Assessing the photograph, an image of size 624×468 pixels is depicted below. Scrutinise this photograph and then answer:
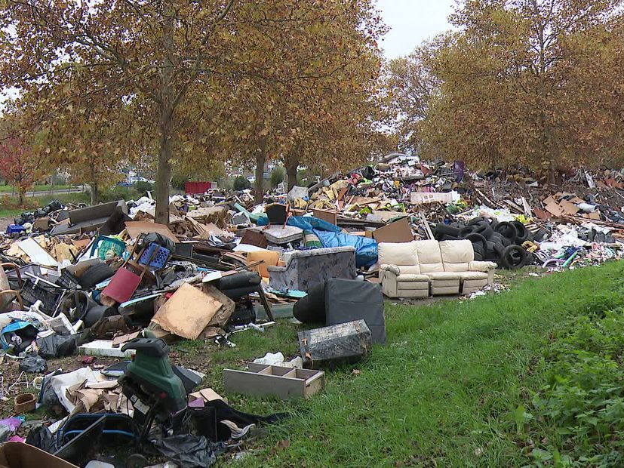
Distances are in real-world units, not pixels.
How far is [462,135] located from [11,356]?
60.9 ft

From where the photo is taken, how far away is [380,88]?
1689cm

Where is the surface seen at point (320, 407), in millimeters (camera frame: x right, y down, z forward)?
(68, 1422, 4576)

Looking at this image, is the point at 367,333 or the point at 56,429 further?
the point at 367,333

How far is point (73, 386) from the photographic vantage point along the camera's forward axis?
5009mm

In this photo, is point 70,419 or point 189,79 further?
point 189,79

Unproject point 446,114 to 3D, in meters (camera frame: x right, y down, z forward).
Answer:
(5.49, -4.89, 22.91)

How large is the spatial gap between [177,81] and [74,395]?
6964 mm

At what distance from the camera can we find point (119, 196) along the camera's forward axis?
109ft

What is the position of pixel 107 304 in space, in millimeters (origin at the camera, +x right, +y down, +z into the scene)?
(-2927, 1010, 7916)

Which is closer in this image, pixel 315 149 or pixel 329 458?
pixel 329 458

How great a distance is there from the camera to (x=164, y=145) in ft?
35.6

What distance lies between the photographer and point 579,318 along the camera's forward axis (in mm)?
4843

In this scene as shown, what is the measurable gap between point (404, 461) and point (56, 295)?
656cm

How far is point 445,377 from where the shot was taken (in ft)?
14.7

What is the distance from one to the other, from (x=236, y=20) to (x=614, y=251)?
33.2ft

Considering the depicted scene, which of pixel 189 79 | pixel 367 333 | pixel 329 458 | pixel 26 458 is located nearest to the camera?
pixel 26 458

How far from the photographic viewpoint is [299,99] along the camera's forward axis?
34.9 ft

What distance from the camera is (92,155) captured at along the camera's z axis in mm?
9753

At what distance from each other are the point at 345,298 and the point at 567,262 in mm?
7925

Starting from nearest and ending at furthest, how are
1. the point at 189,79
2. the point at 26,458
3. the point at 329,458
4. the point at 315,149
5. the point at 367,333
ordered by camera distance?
1. the point at 26,458
2. the point at 329,458
3. the point at 367,333
4. the point at 189,79
5. the point at 315,149

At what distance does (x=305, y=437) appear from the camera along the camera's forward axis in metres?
4.16

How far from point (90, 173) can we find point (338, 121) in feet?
20.4
